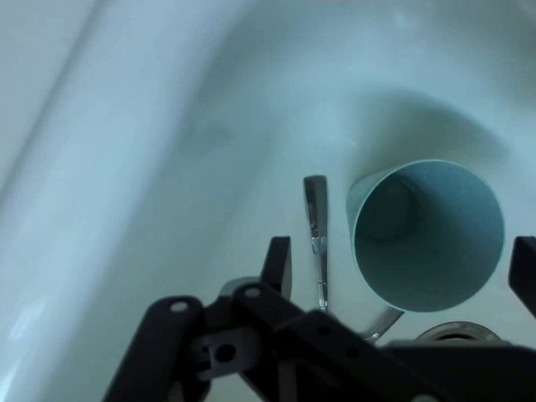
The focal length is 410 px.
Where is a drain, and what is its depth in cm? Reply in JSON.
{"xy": [460, 331], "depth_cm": 37.7}
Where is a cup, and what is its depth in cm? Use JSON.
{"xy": [425, 219], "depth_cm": 31.8}
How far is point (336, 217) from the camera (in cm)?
34.3
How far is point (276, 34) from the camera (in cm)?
30.0
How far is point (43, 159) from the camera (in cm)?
21.1
